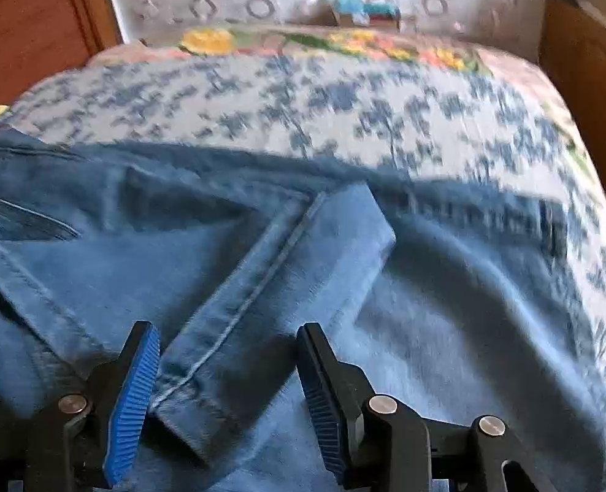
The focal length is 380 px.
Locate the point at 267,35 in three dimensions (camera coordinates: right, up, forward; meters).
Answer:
(-0.095, 0.748, 1.236)

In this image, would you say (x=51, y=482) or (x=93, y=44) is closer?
(x=51, y=482)

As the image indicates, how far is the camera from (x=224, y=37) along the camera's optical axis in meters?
1.227

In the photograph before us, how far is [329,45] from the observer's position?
3.845 feet

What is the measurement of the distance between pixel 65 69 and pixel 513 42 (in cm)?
208.3

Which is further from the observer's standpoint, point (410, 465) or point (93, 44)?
point (93, 44)

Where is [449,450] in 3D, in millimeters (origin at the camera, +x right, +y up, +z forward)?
(33, -42, 70)

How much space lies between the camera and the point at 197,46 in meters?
1.157

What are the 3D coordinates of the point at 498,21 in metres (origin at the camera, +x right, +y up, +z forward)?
(1.087, 1.135, 1.590)

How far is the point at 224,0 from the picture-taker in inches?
68.47

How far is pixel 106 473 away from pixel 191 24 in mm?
2282

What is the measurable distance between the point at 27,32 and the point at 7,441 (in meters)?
1.170

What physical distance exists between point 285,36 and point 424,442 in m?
1.398

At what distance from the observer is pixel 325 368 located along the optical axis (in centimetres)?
9.3

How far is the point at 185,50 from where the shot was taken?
1.129 metres

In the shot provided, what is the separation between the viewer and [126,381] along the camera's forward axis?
3.05 inches

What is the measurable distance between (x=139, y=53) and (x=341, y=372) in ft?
4.337

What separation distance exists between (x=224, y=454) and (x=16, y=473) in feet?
0.197

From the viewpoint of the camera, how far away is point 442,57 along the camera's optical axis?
1.145 meters

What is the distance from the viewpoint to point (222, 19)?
71.88 inches
